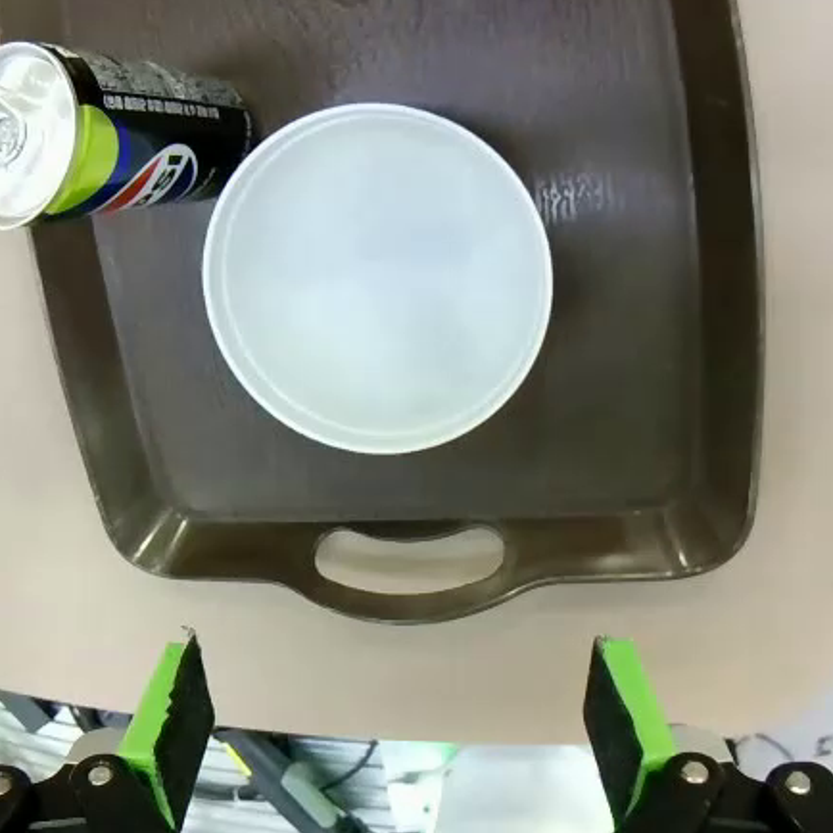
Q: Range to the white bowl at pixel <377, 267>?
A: Close to 25.8 cm.
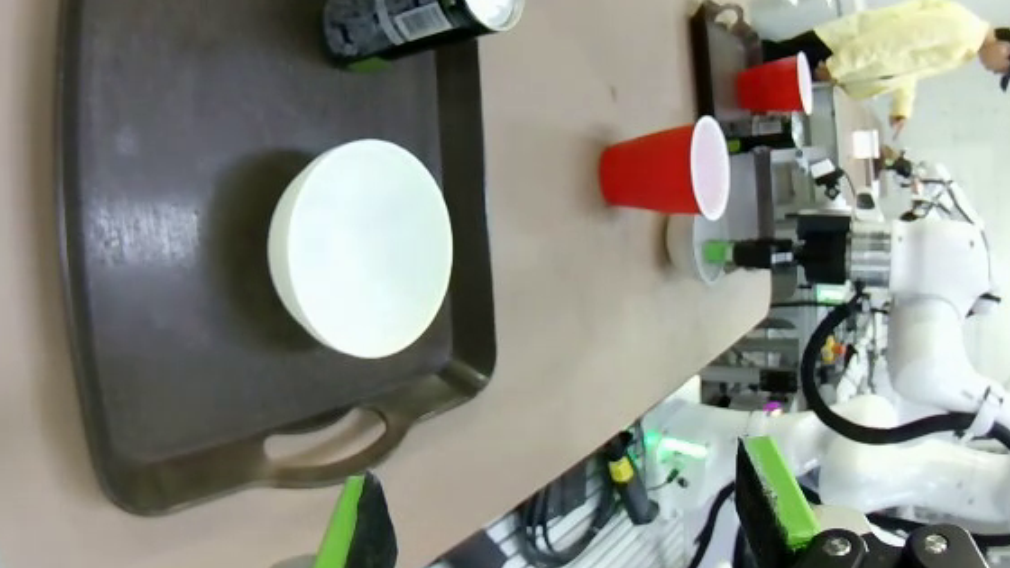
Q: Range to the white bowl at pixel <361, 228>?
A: Close to 34.0 cm.
